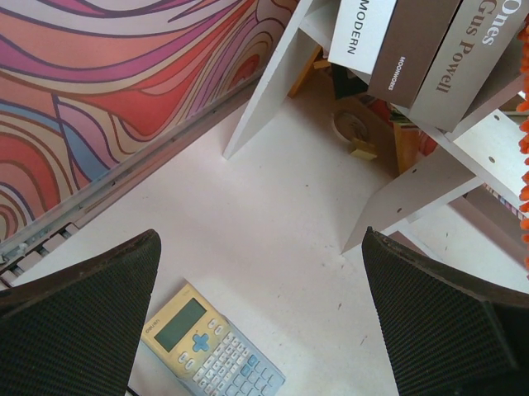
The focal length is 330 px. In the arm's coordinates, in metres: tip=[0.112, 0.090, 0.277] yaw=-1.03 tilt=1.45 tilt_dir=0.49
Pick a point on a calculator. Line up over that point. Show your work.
Calculator: at (213, 360)
Spot straight below the gripper: (167, 331)
Offset right in the picture ≈ 0.053 m
Offset up in the picture ≈ -0.027 m
Picture right, in the arm's axes = (cos(yaw), sin(yaw)) = (cos(-1.03), sin(-1.03)) = (0.515, -0.857)
Picture up, in the arm's axes = (-sin(yaw), cos(yaw)) = (0.857, 0.515)
Move = offset right × picture right + offset up × picture up = 0.053 × (0.515, -0.857) + (-0.027) × (0.857, 0.515) = (0.004, -0.059) m
Goal = tip + move = (0.112, 0.090) + (0.004, -0.059) = (0.116, 0.031) m
Distance to move = √(0.004² + (-0.059)²) = 0.059 m
Lined up already (within 0.02 m)? 0.059 ≥ 0.02, so no
